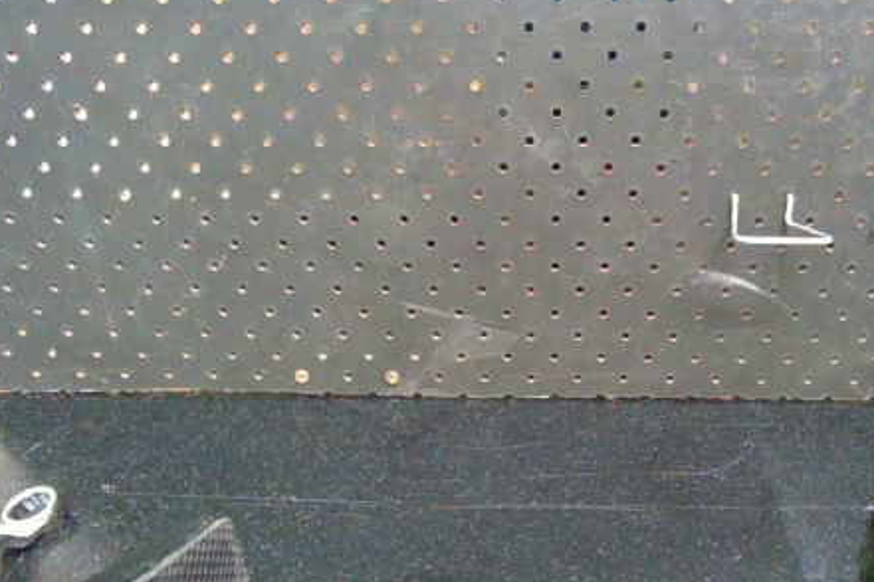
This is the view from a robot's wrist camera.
the pegboard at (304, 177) offset from the jaw tips along pointing direction: 24.1 cm
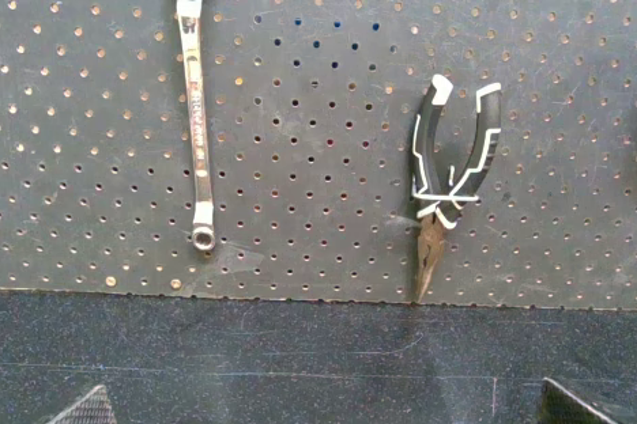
the pliers offset from the jaw tips along pointing direction: 24.9 cm
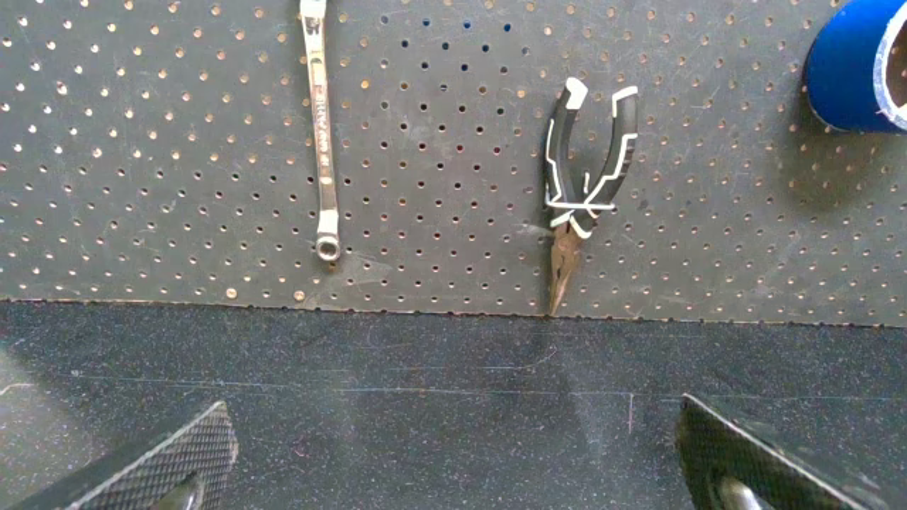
the pegboard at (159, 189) offset from the jaw tips along pointing direction: 22.5 cm
